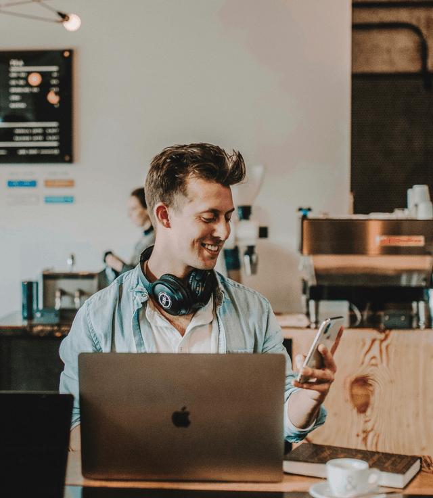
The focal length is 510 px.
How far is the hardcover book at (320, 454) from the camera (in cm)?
105.6
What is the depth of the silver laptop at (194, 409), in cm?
90.0
